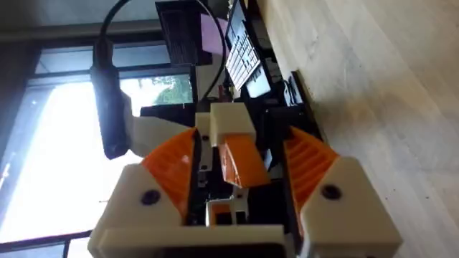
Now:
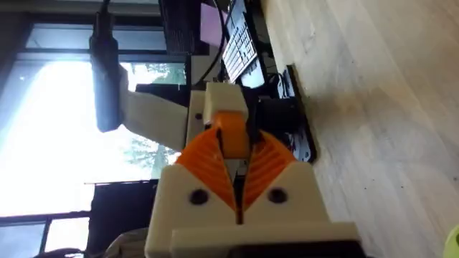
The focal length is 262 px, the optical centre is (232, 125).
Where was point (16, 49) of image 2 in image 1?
[26, 75]
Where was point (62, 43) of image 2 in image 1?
[69, 65]
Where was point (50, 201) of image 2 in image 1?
[68, 221]
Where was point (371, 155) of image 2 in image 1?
[390, 164]
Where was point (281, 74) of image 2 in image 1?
[286, 80]
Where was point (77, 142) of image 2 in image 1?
[90, 161]
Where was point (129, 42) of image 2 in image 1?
[133, 58]
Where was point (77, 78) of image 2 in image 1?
[86, 98]
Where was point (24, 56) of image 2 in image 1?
[34, 82]
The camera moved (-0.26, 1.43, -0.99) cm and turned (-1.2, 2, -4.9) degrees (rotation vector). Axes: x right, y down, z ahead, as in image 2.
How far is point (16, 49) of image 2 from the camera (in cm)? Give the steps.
Match in image 1: (26, 75)
Lens distortion: small
Corrected for the turn = (26, 75) rotated by (1.2, -2, 4.9) degrees = (15, 49)
Disparity in x = 15 - 16 = -1 px, too small to triangulate
Depth ≈ 313.5 cm
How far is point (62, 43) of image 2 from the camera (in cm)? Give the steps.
Match in image 1: (69, 65)
Lens distortion: small
Corrected for the turn = (69, 65) rotated by (1.2, -2, 4.9) degrees = (61, 43)
Disparity in x = 61 - 62 = -1 px, too small to triangulate
Depth ≈ 332.2 cm
